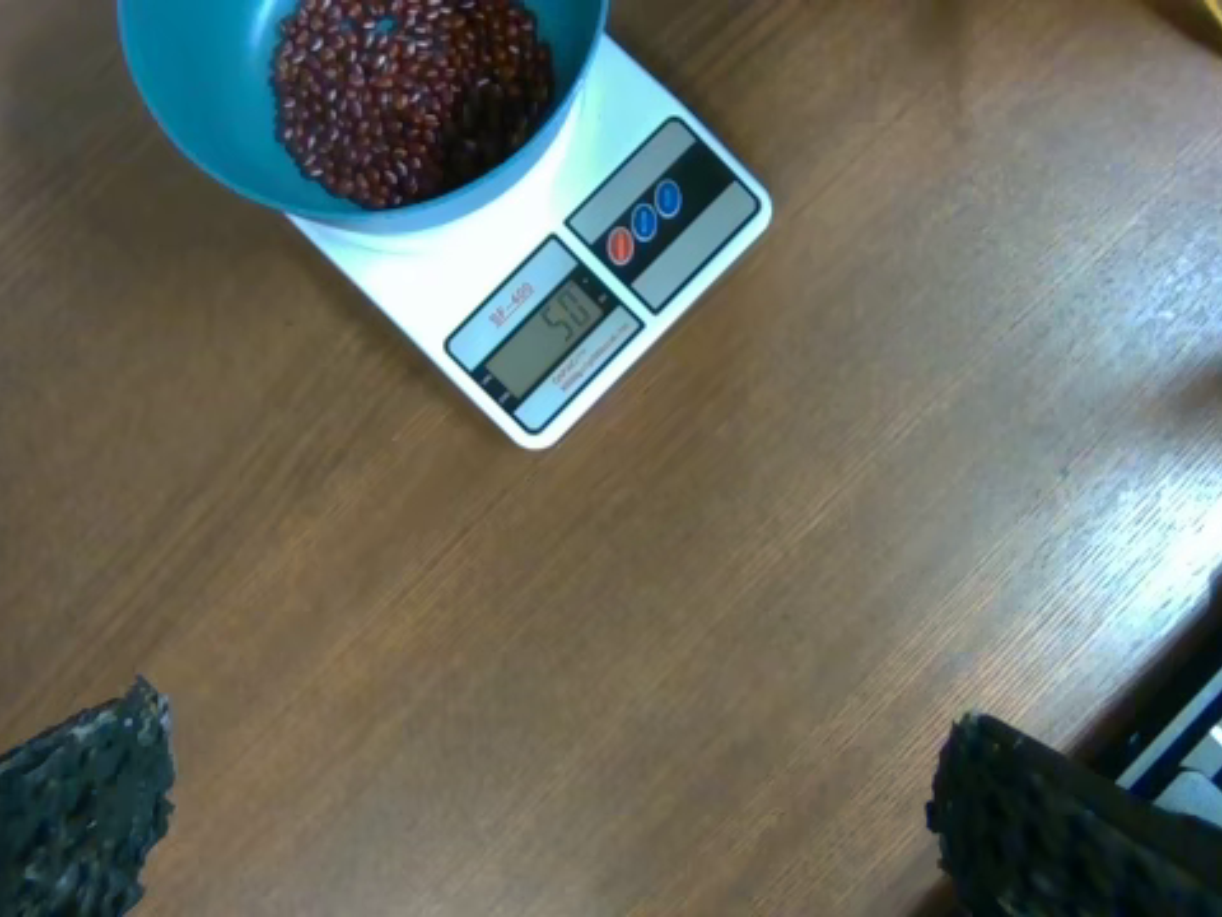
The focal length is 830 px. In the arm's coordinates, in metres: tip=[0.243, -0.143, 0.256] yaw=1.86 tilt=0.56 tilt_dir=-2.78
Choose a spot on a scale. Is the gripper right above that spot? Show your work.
Scale: at (533, 291)
Where the gripper would land: (592, 602)
Gap right in the picture ≈ -0.025 m
Gap up in the picture ≈ 0.130 m
Picture right, in the arm's axes = (cos(yaw), sin(yaw)) = (cos(1.86), sin(1.86)) = (-0.285, 0.958)
Picture up, in the arm's axes = (-sin(yaw), cos(yaw)) = (-0.958, -0.285)
Move = gap right · picture right + gap up · picture up = -0.025 · (-0.285, 0.958) + 0.130 · (-0.958, -0.285) = (-0.117, -0.061) m
Target = tip + move = (0.243, -0.143) + (-0.117, -0.061) = (0.126, -0.204) m
Length of the move = √((-0.117)² + (-0.061)²) = 0.132 m
Lined up (within 0.02 m)? 0.132 ≥ 0.02, so no
